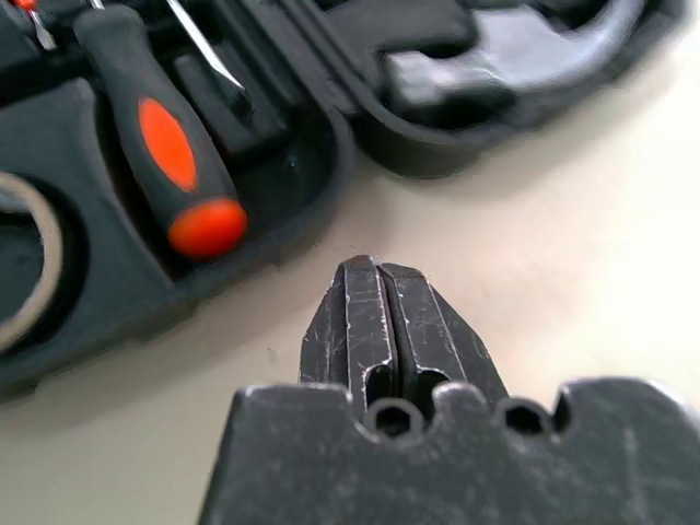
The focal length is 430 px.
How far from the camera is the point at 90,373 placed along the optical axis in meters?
0.121

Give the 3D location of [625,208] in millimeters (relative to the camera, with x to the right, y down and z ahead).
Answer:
(96, -17, 150)

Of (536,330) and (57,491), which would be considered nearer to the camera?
(57,491)

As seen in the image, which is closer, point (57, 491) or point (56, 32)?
point (57, 491)

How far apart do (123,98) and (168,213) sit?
4.1 centimetres

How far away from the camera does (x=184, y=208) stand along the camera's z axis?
0.123 meters

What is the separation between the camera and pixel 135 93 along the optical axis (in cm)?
13.3

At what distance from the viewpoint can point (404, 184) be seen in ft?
0.494

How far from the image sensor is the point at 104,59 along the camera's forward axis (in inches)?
5.44

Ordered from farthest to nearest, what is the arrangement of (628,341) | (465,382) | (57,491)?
(628,341) → (57,491) → (465,382)

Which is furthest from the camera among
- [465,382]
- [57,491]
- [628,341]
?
[628,341]

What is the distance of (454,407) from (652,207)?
0.140m

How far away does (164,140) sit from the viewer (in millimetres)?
129

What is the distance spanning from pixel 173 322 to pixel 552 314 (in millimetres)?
114

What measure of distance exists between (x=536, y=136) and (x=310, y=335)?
0.421 feet

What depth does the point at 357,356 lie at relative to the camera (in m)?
0.066

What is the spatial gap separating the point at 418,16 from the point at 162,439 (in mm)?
161

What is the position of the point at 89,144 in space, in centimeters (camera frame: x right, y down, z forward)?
(-7.7, -3.4, 13.0)

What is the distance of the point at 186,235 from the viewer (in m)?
0.123

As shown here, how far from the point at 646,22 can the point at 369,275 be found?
15.9 cm

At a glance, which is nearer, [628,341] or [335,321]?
[335,321]

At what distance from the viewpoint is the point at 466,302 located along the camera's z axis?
0.446 feet

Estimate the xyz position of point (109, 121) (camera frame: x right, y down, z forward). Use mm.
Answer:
(-75, -43, 138)
